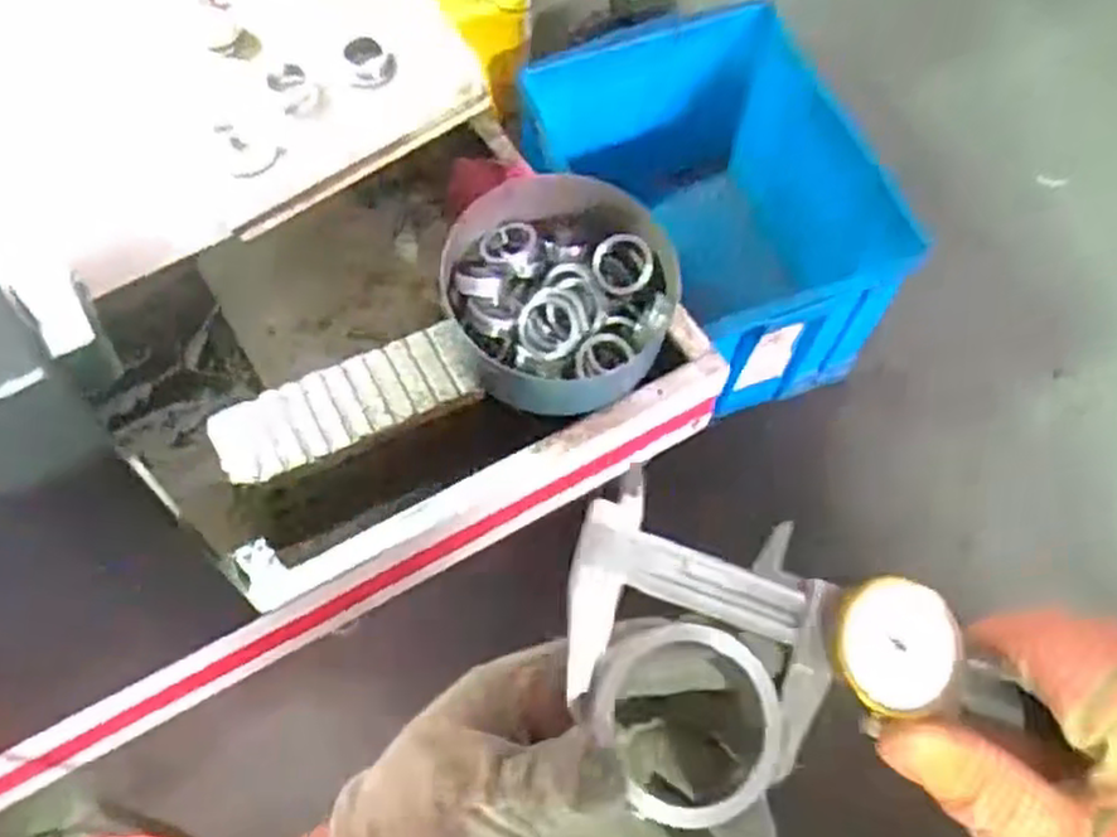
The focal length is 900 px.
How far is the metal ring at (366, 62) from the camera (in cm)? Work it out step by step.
Opposite edges: (344, 61), (397, 61)
Real size ≈ 4.7 cm
Size in pixels = 397 − 344 = 53 px
Depth = focal length × real size ÷ size in pixels = 900 × 4.7 ÷ 53 = 79.8 cm
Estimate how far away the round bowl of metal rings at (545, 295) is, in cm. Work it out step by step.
Opposite edges: (560, 172), (560, 417)
Real size ≈ 21.6 cm
Size in pixels = 417 − 172 = 245 px
Depth = focal length × real size ÷ size in pixels = 900 × 21.6 ÷ 245 = 79.3 cm
